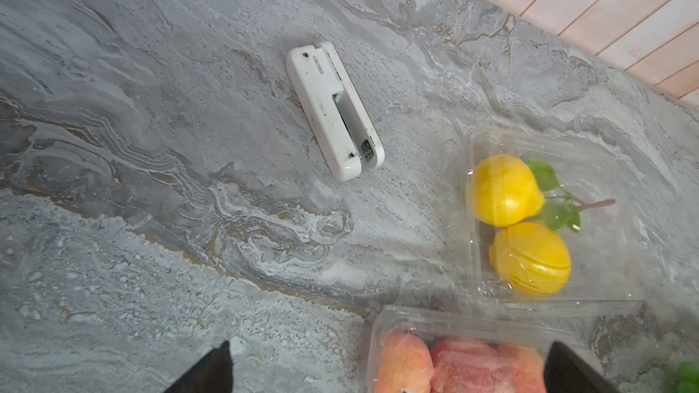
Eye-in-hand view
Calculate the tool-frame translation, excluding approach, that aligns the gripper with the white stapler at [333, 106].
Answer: Move 0.041 metres left and 0.021 metres up.
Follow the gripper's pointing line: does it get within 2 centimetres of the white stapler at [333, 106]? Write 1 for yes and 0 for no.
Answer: 0
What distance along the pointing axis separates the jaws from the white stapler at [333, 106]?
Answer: Around 0.179 metres forward.
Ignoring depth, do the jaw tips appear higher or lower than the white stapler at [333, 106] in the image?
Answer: The jaw tips are lower in the image.
